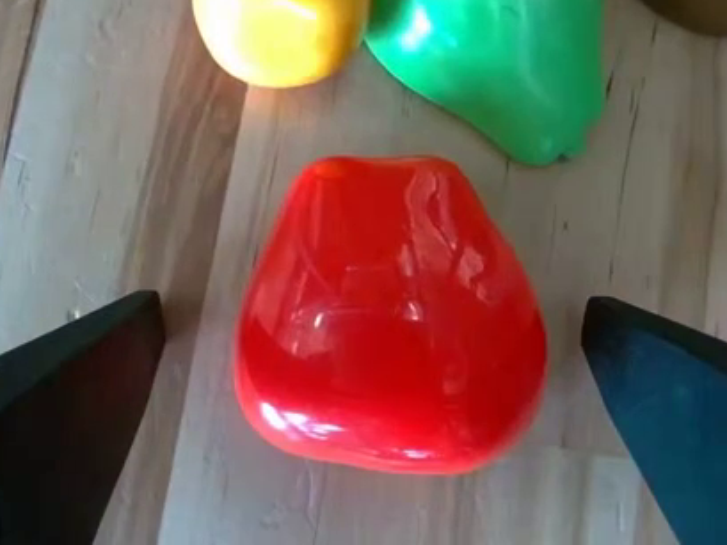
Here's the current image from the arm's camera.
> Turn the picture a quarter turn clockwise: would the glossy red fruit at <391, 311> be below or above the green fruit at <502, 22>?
above
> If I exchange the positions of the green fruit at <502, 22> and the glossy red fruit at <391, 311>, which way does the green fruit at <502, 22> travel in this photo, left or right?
left
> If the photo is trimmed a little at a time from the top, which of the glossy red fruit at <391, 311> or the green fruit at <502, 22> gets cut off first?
the green fruit
